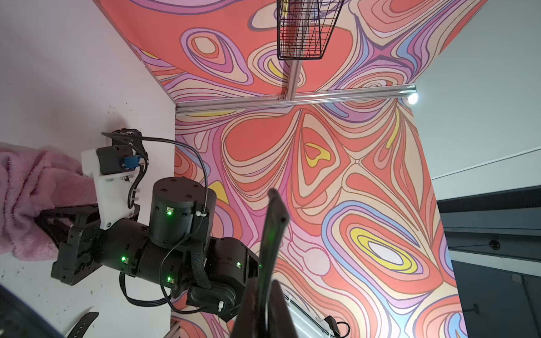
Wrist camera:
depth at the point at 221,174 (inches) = 31.0
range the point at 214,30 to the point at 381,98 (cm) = 67.9
